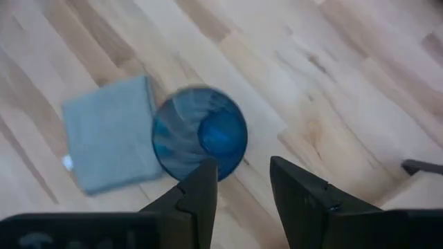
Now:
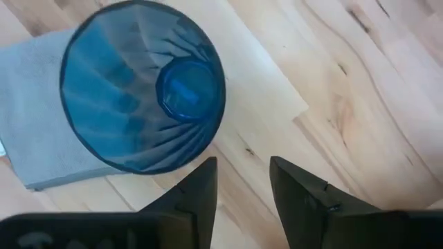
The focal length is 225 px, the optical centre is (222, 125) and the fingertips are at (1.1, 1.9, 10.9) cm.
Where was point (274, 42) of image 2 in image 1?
[259, 82]
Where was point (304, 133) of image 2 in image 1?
[287, 147]
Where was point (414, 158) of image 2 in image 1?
[376, 164]
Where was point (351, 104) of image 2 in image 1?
[319, 124]
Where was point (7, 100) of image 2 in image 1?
[75, 131]
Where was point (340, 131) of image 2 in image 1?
[314, 144]
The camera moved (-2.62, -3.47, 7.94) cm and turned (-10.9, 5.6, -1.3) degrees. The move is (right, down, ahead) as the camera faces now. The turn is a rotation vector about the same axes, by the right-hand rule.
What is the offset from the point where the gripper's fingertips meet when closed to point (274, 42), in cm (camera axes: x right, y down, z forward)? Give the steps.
In image 1: (259, 82)
Lens distortion: small
Corrected for the turn = (259, 82) rotated by (10.9, -5.6, 1.3) degrees = (240, 37)
Shift in x = 240 - 274 = -34 px
Pixels from centre = 240 - 222 = 18 px
Depth = (focal length * move right - pixels from centre * move ahead) / shift = (225 * (-2.62) - 18 * 7.94) / (-34) = (-589.5 - 142.92) / (-34) = -732.42 / (-34) = 21.5 cm
Right of the camera = (x - centre x) * depth / focal length = (274 - 222) * 21.5 / 225 = 5.0 cm
Down from the camera = (y - centre y) * depth / focal length = (42 - 125) * 21.5 / 225 = -7.9 cm
Offset = (right, down, depth) - fingertips = (5.0, -7.9, 21.5) - (1.1, 1.9, 10.9) = (3.9, -9.8, 10.6) cm
Between the fingers? no
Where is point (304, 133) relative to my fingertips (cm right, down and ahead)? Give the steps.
In image 1: (287, 147)
Lens distortion: small
Corrected for the turn = (287, 147) rotated by (10.9, -5.6, 1.3) degrees = (264, 105)
Shift in x = 264 - 304 = -40 px
Pixels from centre = 264 - 222 = 42 px
Depth = (focal length * move right - pixels from centre * move ahead) / shift = (225 * (-2.62) - 42 * 7.94) / (-40) = (-589.5 - 333.48) / (-40) = -922.98 / (-40) = 23.1 cm
Right of the camera ~ 8.6 cm
Down from the camera ~ 0.9 cm
Offset = (right, down, depth) - fingertips = (8.6, 0.9, 23.1) - (1.1, 1.9, 10.9) = (7.5, -1.0, 12.2) cm
Between the fingers? no
